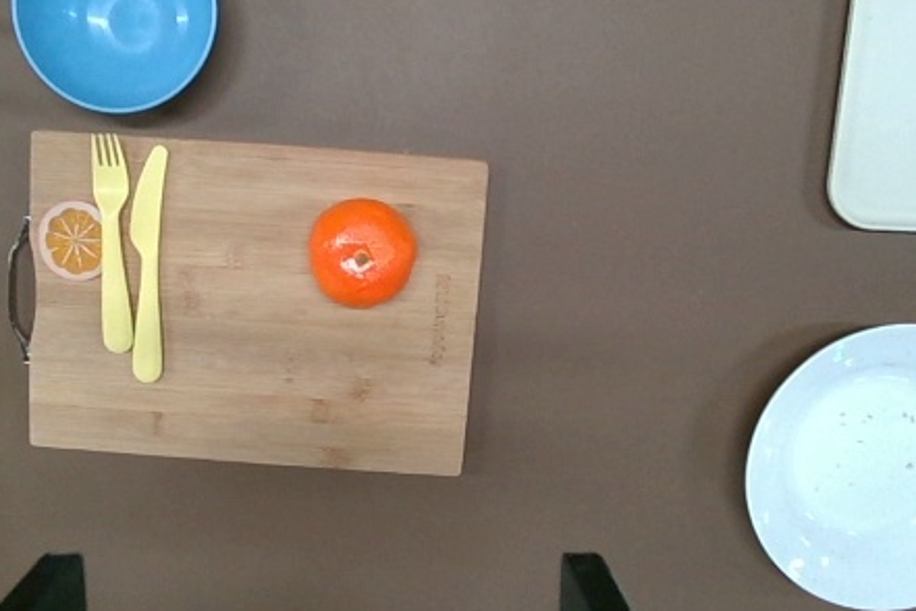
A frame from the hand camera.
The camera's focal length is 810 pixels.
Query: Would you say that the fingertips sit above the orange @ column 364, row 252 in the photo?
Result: No.
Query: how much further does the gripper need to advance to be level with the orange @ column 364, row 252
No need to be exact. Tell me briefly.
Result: The orange @ column 364, row 252: 37 cm.
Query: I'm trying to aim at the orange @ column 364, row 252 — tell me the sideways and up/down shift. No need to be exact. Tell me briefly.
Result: Just 0 cm right and 4 cm up.
